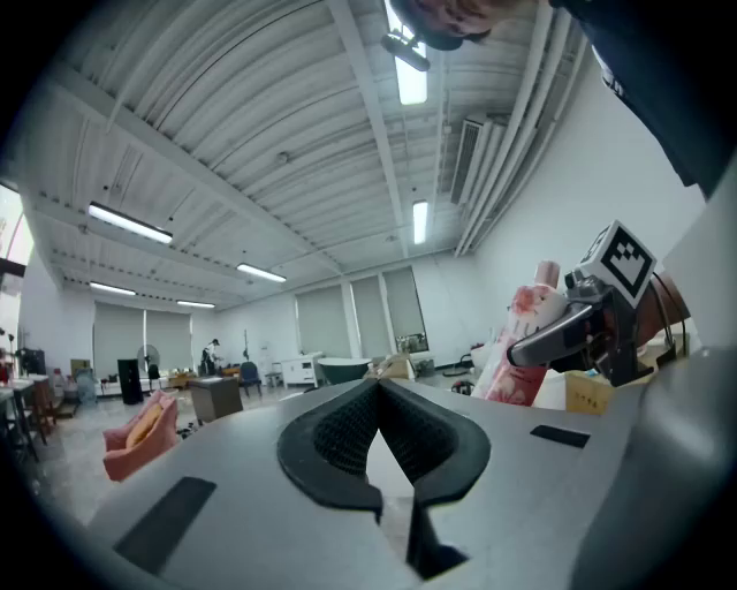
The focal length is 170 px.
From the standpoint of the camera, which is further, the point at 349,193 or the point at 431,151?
the point at 349,193

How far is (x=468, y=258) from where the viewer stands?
3.90m

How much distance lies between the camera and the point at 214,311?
539.6cm

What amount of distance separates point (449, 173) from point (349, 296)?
3557 millimetres

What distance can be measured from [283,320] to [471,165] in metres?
5.48

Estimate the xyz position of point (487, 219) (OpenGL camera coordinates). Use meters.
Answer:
(1.900, 1.228, -2.483)

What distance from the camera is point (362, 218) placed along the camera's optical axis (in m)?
2.71

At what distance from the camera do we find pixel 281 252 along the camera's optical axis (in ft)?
10.53

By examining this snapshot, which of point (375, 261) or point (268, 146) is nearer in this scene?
point (268, 146)

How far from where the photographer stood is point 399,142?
1.44m

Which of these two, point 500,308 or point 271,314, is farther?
point 271,314

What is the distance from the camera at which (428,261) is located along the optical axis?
13.675 ft

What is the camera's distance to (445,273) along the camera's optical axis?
4012 mm

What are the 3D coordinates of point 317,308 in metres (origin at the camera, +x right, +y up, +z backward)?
(-1.600, -0.435, -4.773)

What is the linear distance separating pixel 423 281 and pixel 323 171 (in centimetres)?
321.9

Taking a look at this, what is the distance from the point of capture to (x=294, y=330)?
467.4cm

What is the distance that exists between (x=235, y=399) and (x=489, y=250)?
197.09 inches
